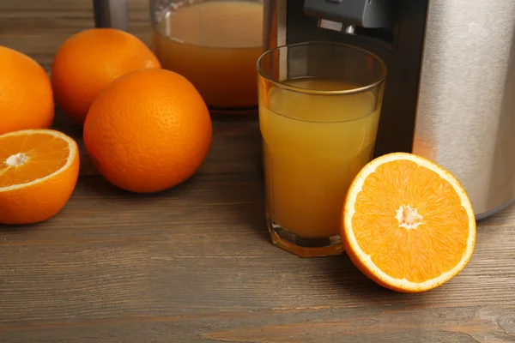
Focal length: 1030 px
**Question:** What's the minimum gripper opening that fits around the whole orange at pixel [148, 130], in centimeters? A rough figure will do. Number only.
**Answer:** 8

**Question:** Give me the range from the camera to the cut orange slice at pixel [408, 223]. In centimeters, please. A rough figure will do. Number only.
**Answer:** 58

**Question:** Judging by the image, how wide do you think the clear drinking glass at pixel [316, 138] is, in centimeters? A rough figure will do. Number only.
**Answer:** 7

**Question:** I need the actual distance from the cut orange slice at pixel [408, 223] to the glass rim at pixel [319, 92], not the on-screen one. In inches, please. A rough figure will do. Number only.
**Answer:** 4

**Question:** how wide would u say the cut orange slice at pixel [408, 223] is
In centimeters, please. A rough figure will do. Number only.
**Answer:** 7

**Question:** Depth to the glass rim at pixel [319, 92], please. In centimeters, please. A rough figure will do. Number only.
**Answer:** 57

